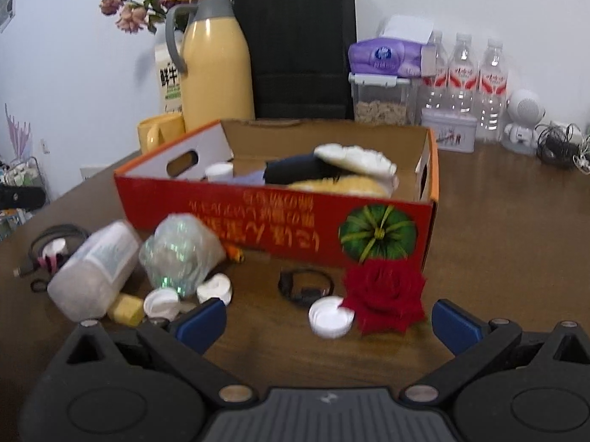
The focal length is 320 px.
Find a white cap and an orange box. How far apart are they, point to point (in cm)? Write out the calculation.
White cap: at (330, 317), depth ~ 20.1 cm
Orange box: at (287, 226), depth ~ 24.8 cm
Offset across the image ~ 6.9 cm
Depth offset = 24.8 - 20.1 = 4.7 cm
Distance = sqrt(offset across the image**2 + depth offset**2) = sqrt(6.9**2 + 4.7**2) = 8.3 cm
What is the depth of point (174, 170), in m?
0.38
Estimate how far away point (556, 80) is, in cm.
49.9
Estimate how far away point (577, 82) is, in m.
0.48
